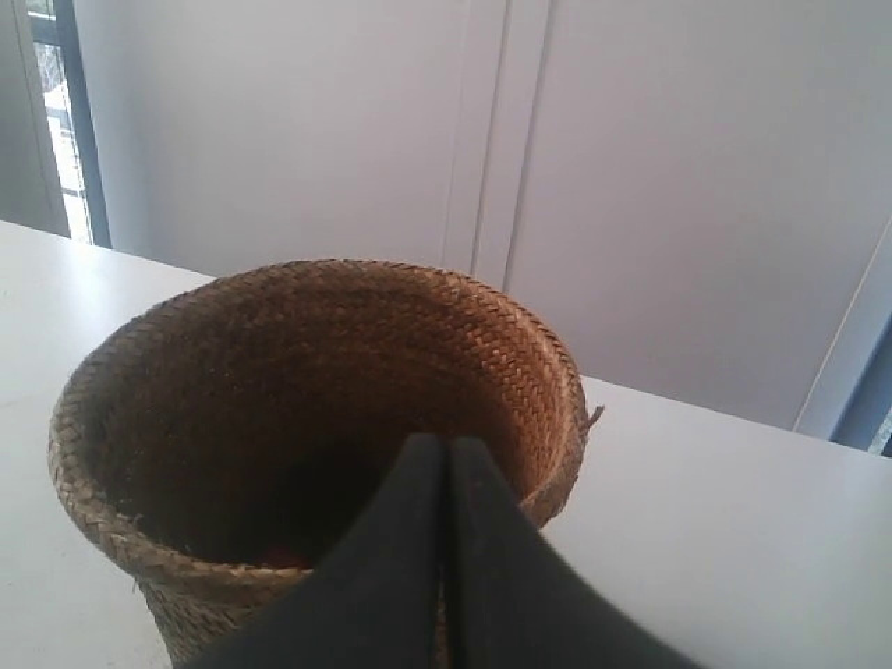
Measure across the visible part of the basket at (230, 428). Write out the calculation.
Actual size ≈ 25.2 cm
Opposite edges: (75, 519), (553, 335)
Size in the image = √((553 − 75)² + (519 − 335)²) = 512 px
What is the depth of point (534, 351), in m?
0.403
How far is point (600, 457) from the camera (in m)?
0.675
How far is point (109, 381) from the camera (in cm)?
35.7
